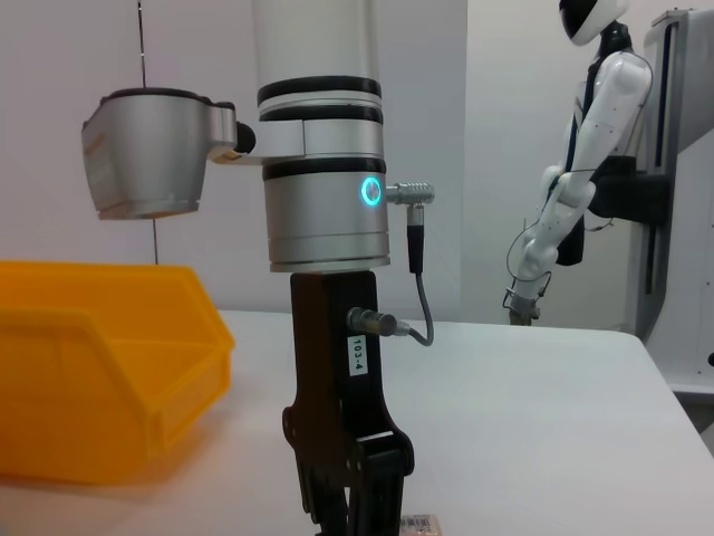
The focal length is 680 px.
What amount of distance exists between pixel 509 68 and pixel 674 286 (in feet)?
3.035

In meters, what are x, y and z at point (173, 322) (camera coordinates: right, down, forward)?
(-0.137, 0.040, 0.532)

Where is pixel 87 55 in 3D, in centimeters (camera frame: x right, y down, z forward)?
(-32.7, -27.0, 85.9)

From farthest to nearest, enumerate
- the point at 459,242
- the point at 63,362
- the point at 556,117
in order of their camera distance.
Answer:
the point at 556,117 > the point at 459,242 > the point at 63,362

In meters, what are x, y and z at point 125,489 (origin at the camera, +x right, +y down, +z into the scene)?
(-0.143, 0.140, 0.438)

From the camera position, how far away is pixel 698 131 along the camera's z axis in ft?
5.824

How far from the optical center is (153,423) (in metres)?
0.410

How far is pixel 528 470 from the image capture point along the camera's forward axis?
455mm

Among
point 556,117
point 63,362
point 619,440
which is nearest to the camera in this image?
point 63,362

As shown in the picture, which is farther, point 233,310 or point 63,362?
point 233,310

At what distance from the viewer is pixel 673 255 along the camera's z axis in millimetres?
1837

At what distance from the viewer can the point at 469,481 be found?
17.37 inches

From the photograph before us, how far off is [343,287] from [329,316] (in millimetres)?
13

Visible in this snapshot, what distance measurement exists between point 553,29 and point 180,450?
84.89 inches

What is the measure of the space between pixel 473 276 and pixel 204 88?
1.772 m

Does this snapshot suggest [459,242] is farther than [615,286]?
No

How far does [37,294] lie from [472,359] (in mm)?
397

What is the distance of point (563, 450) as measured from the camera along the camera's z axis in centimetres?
48.3

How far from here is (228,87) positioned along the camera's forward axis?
844 millimetres

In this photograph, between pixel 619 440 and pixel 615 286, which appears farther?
pixel 615 286

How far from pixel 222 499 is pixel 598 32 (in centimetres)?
180.1

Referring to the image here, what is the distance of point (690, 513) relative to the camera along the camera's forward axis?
0.405 m

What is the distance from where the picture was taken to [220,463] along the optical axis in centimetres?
46.9
